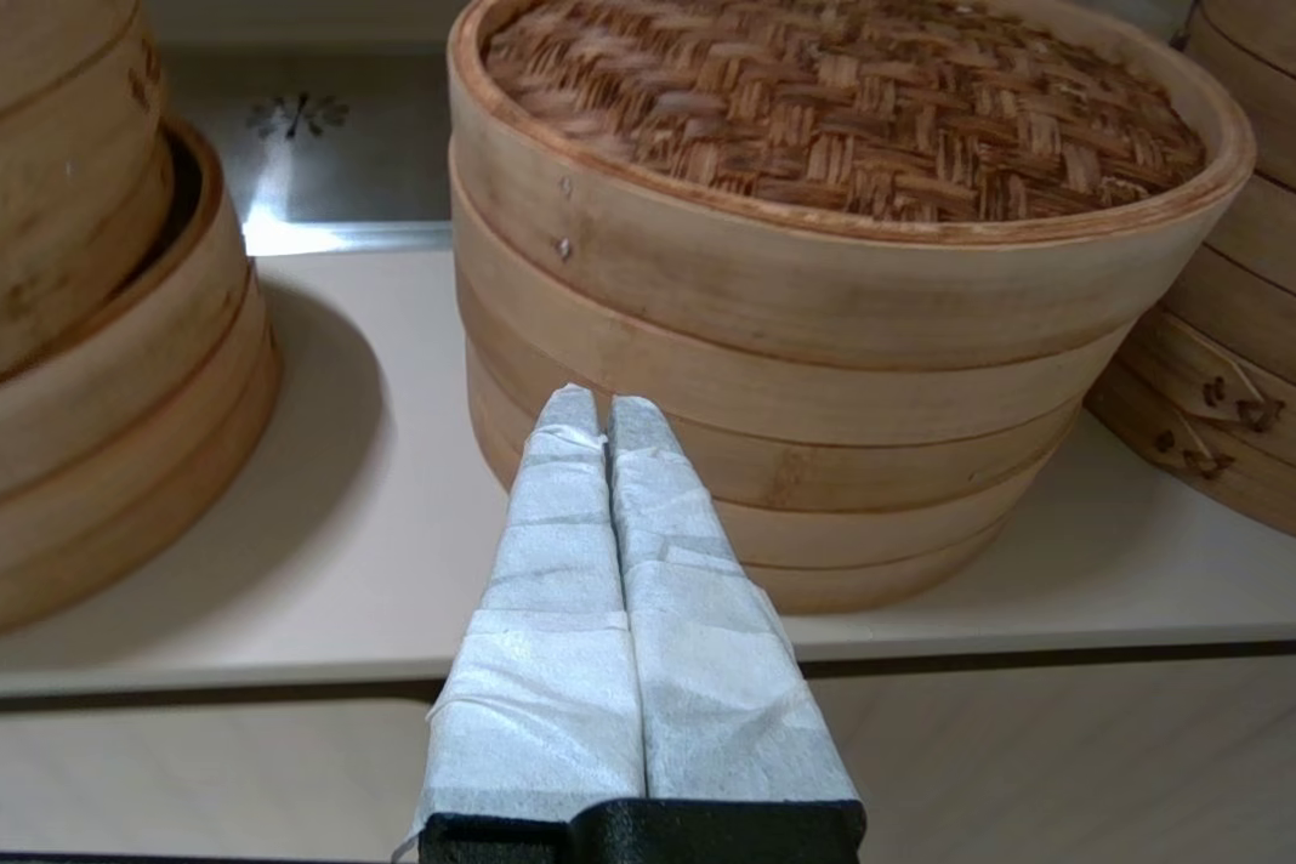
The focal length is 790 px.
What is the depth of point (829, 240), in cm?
20.9
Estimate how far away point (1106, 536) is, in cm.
34.7
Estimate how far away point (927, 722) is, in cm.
36.0
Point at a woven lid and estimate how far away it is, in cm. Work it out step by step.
Position in the image: (834, 109)
Endpoints: (532, 121), (1184, 121)
Apparent size = 1184 - 532 = 652 px
Physical size: about 22.4 cm
Distance = focal length * physical size / apparent size = 790 * 22.4 / 652 = 27.1 cm
